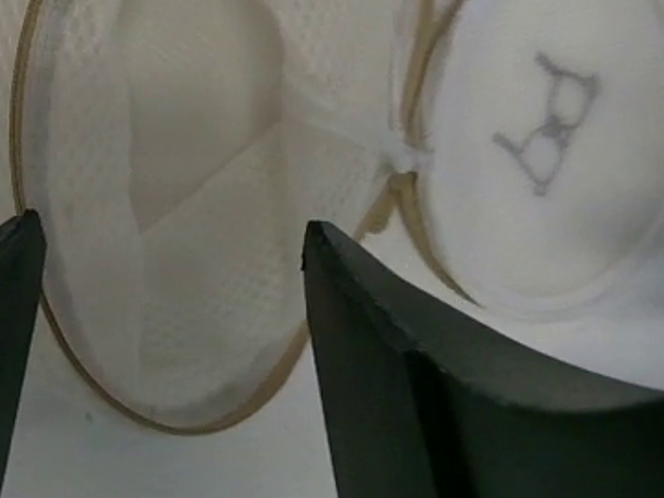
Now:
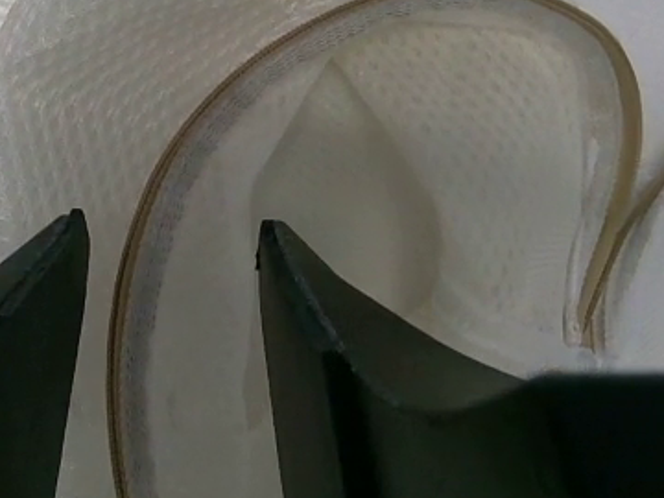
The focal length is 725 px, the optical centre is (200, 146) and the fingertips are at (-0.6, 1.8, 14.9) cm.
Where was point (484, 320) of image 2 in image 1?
[323, 109]
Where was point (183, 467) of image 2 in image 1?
[87, 267]
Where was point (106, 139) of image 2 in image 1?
out of view
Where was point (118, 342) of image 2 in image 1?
[18, 159]
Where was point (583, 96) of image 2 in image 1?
out of view
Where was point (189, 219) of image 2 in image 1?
[68, 40]
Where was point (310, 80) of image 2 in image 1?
out of view
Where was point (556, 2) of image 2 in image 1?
out of view
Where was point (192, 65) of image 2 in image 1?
out of view
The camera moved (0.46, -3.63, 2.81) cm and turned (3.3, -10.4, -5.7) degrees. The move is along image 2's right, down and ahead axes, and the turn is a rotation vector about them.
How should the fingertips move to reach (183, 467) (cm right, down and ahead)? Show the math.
Same point in image 1: (87, 267)
Lens distortion: small
Corrected for the turn = (87, 267) rotated by (-3.3, 10.4, 5.7) degrees = (205, 303)
Parallax in y = 303 - 467 = -164 px
Pixels from centre = 303 - 146 = 157 px
Depth = (focal length * move down - pixels from centre * move ahead) / parallax = (725 * (-3.63) - 157 * 2.81) / (-164) = (-2631.75 - 441.17) / (-164) = -3072.92 / (-164) = 18.7 cm
Right of the camera = (x - centre x) * depth / focal length = (183 - 200) * 18.7 / 725 = -0.4 cm
Down from the camera = (y - centre y) * depth / focal length = (467 - 146) * 18.7 / 725 = 8.3 cm
Offset = (right, down, depth) - fingertips = (-0.4, 8.3, 18.7) - (-0.6, 1.8, 14.9) = (0.2, 6.5, 3.8) cm
Is that point where the fingertips would close? no
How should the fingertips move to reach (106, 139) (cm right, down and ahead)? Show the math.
Same point in image 1: out of view, so can't triangulate
Depth by eye: about 17.2 cm
Right of the camera = (x - centre x) * depth / focal length = (106 - 200) * 17.2 / 725 = -2.2 cm
Down from the camera = (y - centre y) * depth / focal length = (139 - 146) * 17.2 / 725 = -0.2 cm
Offset = (right, down, depth) - fingertips = (-2.2, -0.2, 17.2) - (-0.6, 1.8, 14.9) = (-1.6, -2.0, 2.3) cm
Is that point where the fingertips would close? no
